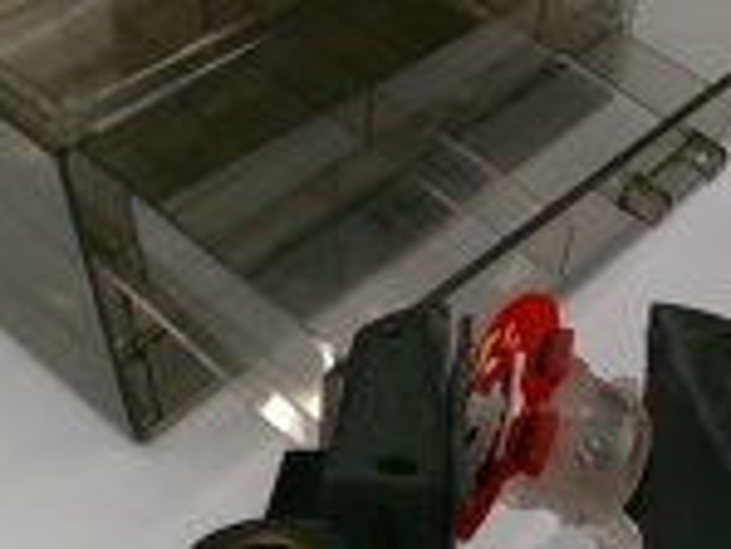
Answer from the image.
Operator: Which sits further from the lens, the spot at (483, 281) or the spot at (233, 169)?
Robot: The spot at (233, 169).
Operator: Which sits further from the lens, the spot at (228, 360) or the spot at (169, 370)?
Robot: The spot at (169, 370).
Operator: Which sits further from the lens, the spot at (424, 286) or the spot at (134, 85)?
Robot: The spot at (424, 286).
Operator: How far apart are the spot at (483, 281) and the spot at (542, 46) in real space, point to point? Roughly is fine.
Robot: 0.13m.
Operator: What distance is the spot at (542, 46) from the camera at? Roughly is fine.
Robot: 0.33m.
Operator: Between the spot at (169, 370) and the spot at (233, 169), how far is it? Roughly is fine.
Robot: 0.06m.
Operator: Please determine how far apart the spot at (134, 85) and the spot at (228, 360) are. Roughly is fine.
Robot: 0.06m.
